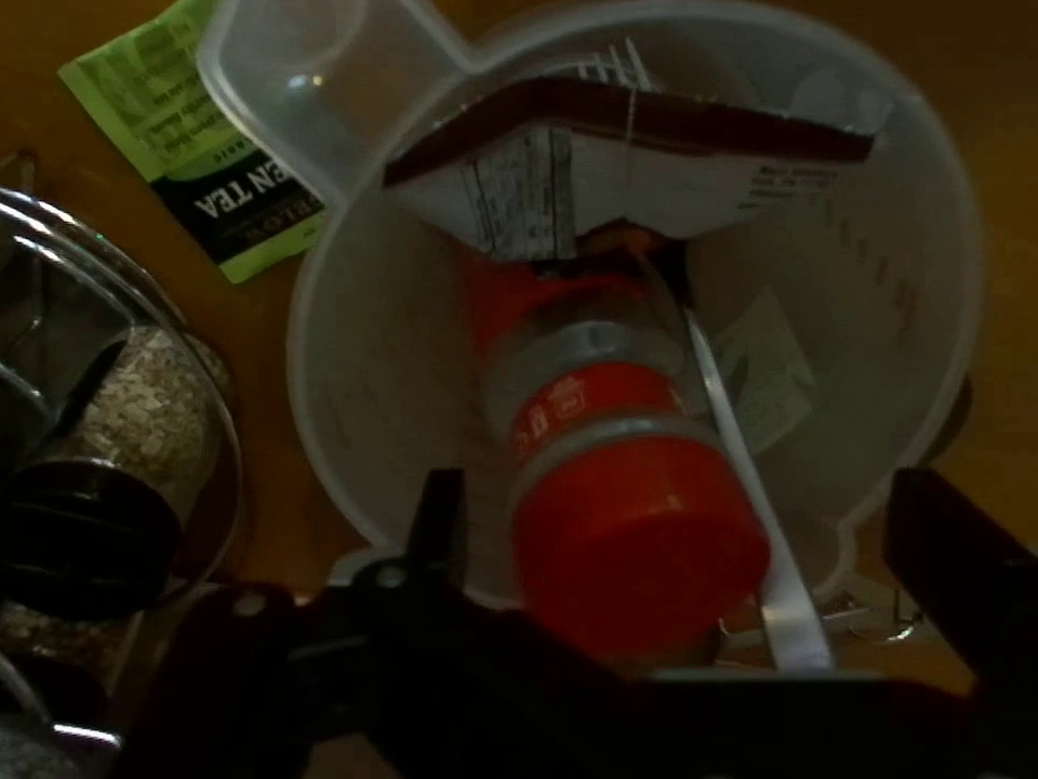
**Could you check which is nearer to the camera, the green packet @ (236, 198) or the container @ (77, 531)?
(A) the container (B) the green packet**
A

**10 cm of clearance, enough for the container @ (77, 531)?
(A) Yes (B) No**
A

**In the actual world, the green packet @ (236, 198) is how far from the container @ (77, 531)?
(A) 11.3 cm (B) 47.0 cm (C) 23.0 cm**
A

